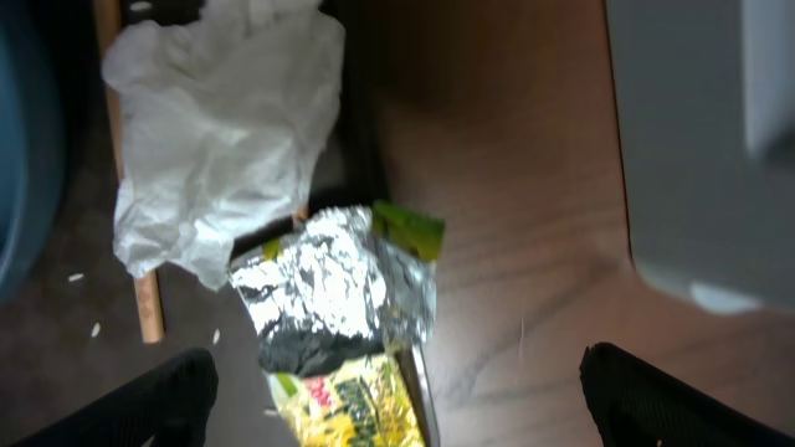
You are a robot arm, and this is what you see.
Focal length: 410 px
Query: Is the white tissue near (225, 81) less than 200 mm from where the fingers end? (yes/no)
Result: Yes.
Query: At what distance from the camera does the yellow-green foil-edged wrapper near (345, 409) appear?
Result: 181 mm.
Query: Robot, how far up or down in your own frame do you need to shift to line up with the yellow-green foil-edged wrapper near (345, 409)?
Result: Down 82 mm.
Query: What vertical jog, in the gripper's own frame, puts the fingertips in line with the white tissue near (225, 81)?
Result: Up 57 mm.
